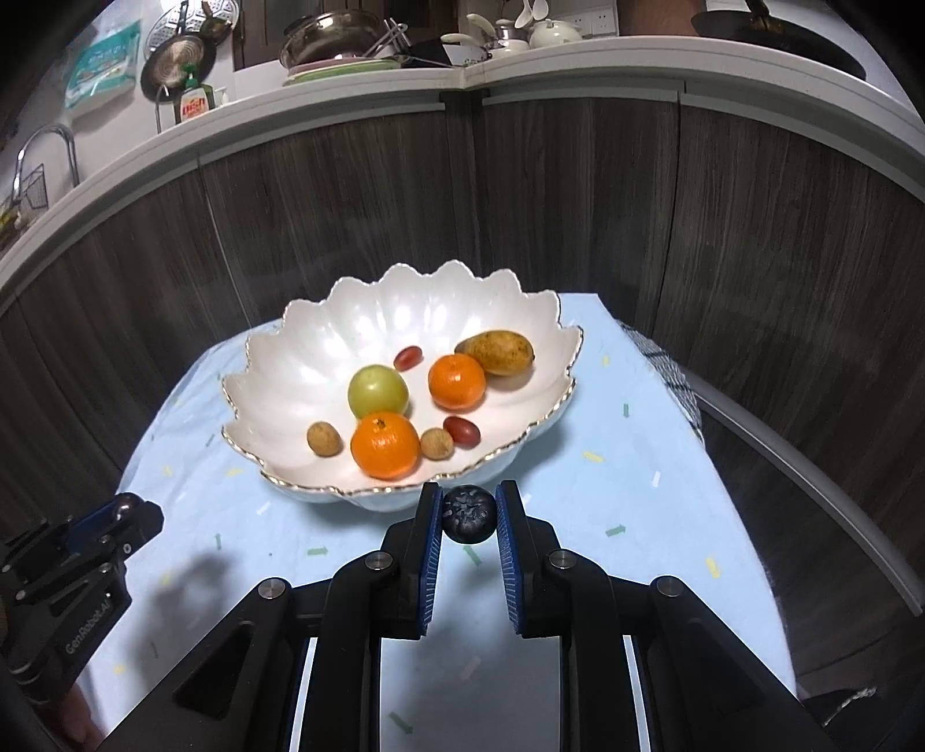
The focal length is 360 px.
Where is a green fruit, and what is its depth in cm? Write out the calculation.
Pixel: (377, 387)
Edge pixels: (347, 394), (407, 387)
Size in the image = sqrt((407 - 347)^2 + (394 - 387)^2) = 60 px
Physical size ≈ 4.6 cm
Depth = focal length * physical size / size in the image = 360 * 4.6 / 60 = 27.6 cm
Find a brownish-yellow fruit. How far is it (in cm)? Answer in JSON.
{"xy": [506, 353], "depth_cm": 27.0}
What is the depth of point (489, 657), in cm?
15.4
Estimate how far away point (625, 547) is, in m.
0.192
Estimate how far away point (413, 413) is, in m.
0.292
